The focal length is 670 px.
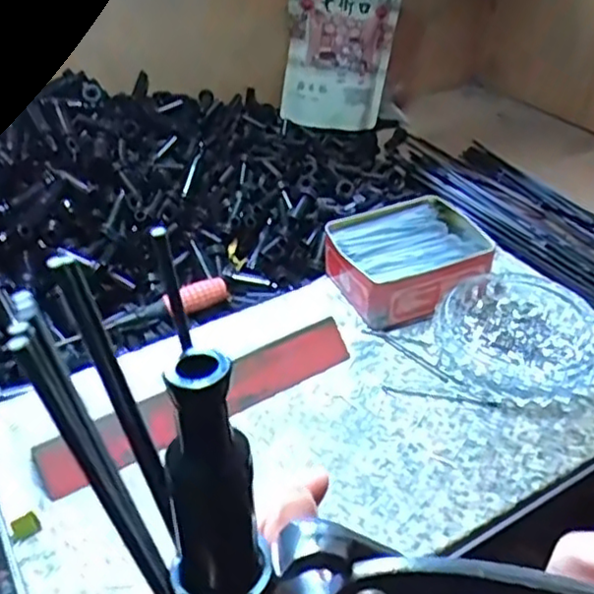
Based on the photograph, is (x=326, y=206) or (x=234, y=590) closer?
(x=234, y=590)

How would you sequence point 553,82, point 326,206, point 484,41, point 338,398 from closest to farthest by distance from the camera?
point 338,398
point 326,206
point 553,82
point 484,41

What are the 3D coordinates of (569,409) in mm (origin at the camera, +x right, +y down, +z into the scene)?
(196, 81, 477)

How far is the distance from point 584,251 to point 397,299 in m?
0.232

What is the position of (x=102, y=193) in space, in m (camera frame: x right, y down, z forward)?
(-0.185, -0.099, 0.636)

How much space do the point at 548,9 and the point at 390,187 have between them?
0.298 m

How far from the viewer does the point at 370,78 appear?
0.842 metres

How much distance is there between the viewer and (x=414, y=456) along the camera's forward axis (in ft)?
1.470

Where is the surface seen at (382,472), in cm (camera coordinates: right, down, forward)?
(5.6, 11.5, 43.9)

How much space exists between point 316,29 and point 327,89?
7.3cm

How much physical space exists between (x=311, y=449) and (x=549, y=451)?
6.30 inches

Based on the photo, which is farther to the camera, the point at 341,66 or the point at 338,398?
the point at 341,66

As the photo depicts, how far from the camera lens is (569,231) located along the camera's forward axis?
0.685 metres

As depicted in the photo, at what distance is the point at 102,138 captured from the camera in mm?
667

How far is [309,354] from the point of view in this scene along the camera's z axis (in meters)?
0.515

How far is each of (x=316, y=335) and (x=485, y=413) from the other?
0.138 metres

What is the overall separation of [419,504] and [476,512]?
35 mm

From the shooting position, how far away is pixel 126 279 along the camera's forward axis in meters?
0.590

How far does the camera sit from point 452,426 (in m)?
0.467

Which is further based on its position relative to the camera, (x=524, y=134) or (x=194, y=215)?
(x=524, y=134)

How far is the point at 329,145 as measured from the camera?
83.3cm

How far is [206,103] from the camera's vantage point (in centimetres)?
79.3

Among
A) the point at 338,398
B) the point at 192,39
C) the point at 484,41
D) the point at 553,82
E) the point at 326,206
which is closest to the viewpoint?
the point at 338,398
